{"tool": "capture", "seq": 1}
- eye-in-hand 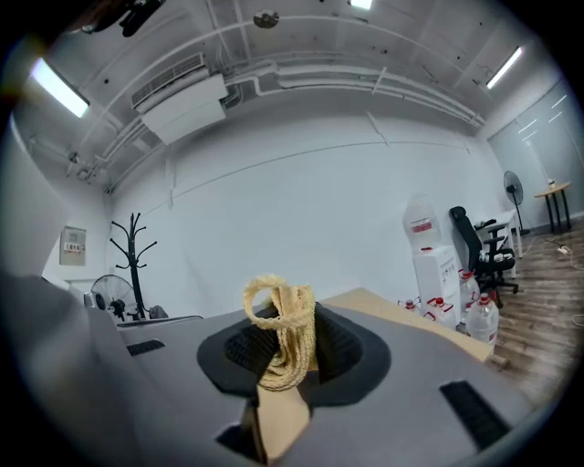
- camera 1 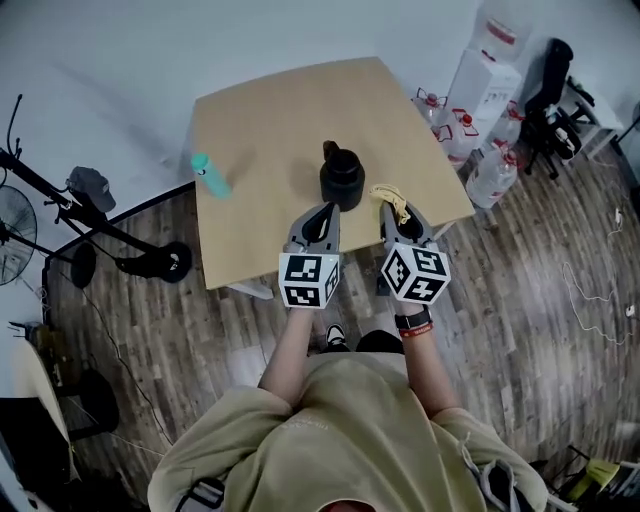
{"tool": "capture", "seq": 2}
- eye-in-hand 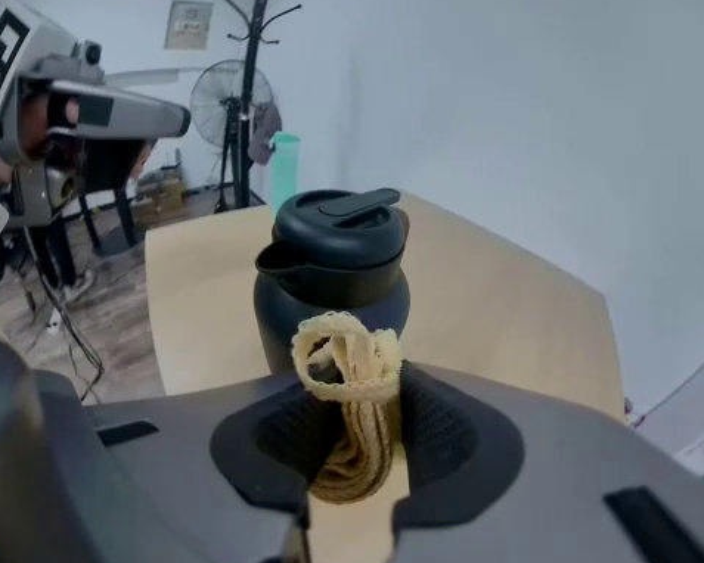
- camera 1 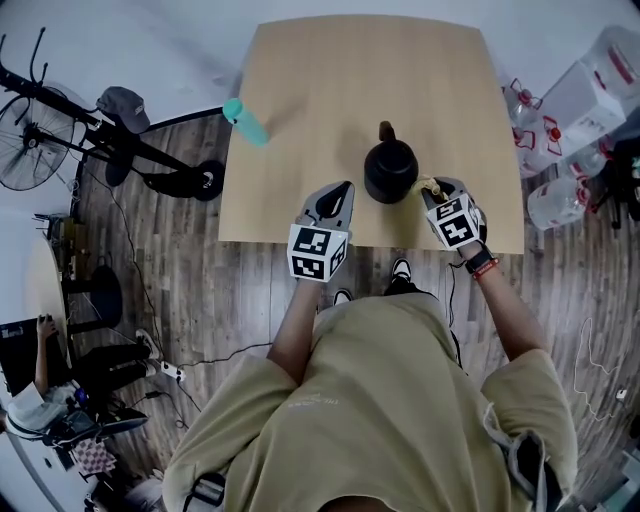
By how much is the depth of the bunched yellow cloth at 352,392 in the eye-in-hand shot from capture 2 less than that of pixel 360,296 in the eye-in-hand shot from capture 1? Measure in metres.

0.84

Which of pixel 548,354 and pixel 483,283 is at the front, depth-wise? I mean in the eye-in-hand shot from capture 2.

pixel 548,354

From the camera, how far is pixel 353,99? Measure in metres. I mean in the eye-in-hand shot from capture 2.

1.06

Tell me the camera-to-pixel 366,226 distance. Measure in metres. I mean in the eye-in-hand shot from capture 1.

1.24

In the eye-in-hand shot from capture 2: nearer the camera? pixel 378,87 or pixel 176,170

pixel 378,87

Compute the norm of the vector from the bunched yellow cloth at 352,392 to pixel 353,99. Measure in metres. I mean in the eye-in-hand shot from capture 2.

1.46

